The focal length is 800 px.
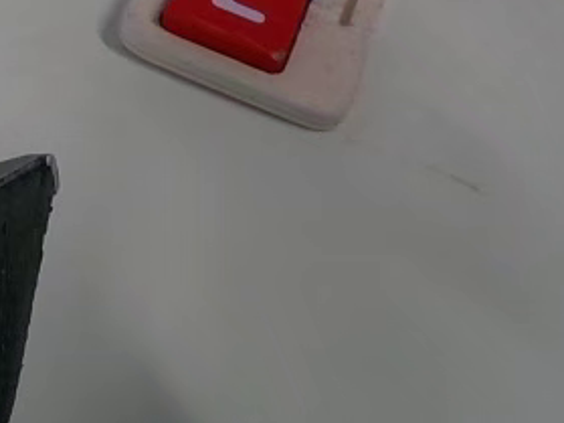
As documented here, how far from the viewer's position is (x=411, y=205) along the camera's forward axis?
17.6 centimetres

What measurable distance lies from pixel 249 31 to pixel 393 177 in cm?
4.7

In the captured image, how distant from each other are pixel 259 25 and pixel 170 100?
0.030 meters

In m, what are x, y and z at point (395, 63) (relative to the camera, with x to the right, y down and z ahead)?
(0.028, -0.036, 0.195)

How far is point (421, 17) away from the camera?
205 millimetres

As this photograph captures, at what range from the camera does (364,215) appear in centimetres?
17.1

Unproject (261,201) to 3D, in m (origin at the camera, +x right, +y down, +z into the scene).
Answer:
(-0.004, -0.002, 0.165)

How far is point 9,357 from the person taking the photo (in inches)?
3.36

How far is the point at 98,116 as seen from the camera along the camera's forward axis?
0.528 ft

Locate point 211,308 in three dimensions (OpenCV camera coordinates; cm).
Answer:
(-1.3, 1.7, 14.5)

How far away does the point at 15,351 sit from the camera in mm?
88

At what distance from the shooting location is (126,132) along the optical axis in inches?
6.35

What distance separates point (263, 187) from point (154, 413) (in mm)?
55

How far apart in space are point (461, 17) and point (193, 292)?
0.366 ft

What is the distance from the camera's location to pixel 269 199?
0.166 m

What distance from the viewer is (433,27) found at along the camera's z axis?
0.204 metres
